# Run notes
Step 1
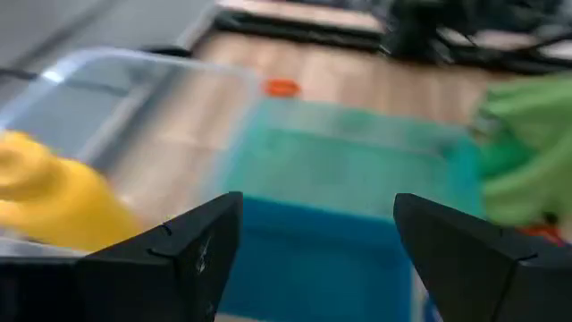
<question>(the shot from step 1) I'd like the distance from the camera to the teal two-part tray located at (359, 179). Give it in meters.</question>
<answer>Measured from the camera, the teal two-part tray located at (359, 179) is 0.417 m away.</answer>
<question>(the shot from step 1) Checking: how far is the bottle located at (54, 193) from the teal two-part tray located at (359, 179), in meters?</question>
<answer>The distance from the bottle located at (54, 193) to the teal two-part tray located at (359, 179) is 0.345 m.</answer>
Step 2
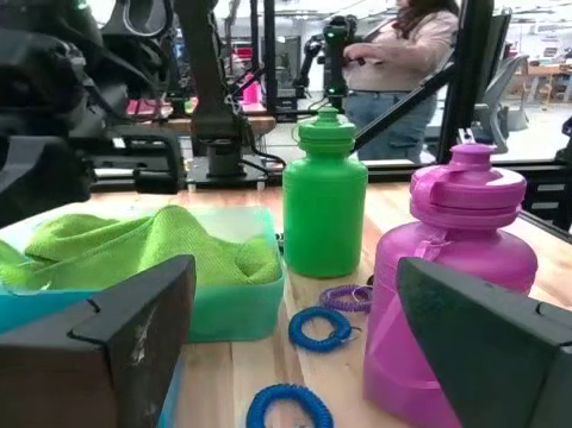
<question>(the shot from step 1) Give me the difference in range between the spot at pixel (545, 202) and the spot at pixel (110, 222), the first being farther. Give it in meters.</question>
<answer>The range offset of the spot at pixel (545, 202) beyond the spot at pixel (110, 222) is 0.063 m.</answer>
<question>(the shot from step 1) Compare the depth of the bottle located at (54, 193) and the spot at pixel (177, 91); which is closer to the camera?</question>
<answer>Between the bottle located at (54, 193) and the spot at pixel (177, 91), the one closer to the camera is the bottle located at (54, 193).</answer>
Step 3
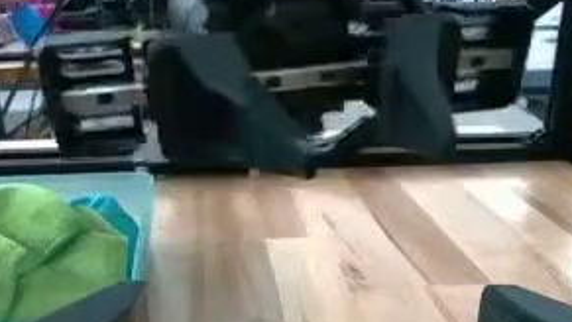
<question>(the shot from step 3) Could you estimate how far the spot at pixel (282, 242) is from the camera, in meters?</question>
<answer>Seen from the camera, the spot at pixel (282, 242) lies at a depth of 0.507 m.</answer>
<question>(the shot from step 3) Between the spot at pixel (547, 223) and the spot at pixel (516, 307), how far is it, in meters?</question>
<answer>The direct distance between the spot at pixel (516, 307) and the spot at pixel (547, 223) works out to 0.499 m.</answer>
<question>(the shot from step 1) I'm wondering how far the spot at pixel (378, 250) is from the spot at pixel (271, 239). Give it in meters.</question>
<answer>The actual distance between the spot at pixel (271, 239) and the spot at pixel (378, 250) is close to 0.132 m.</answer>
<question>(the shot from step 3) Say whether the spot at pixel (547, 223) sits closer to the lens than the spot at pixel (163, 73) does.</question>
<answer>No</answer>
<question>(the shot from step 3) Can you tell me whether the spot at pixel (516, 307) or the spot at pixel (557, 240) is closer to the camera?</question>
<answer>Depth-wise, of the spot at pixel (516, 307) and the spot at pixel (557, 240), the nearer is the spot at pixel (516, 307).</answer>
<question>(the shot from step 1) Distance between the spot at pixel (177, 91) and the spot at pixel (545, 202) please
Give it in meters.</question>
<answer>distance from the spot at pixel (177, 91) to the spot at pixel (545, 202) is roughly 0.526 m</answer>
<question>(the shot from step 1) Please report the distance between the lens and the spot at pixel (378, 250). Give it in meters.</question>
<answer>The spot at pixel (378, 250) is at a depth of 0.355 m.</answer>
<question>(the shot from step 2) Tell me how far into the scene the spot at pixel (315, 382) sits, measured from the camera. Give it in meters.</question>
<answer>The distance from the camera to the spot at pixel (315, 382) is 0.291 m.</answer>
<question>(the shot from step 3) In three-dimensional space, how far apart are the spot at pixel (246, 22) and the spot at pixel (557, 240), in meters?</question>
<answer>Between the spot at pixel (246, 22) and the spot at pixel (557, 240), the distance is 0.379 m.</answer>
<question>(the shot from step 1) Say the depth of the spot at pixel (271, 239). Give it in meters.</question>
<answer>The estimated depth of the spot at pixel (271, 239) from the camera is 0.351 m.</answer>
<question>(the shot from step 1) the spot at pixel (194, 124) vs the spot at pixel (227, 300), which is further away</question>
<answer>Comparing the spot at pixel (227, 300) and the spot at pixel (194, 124), the more distant object is the spot at pixel (194, 124).</answer>
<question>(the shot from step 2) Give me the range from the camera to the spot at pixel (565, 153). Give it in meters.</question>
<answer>The distance between the lens and the spot at pixel (565, 153) is 0.963 m.</answer>
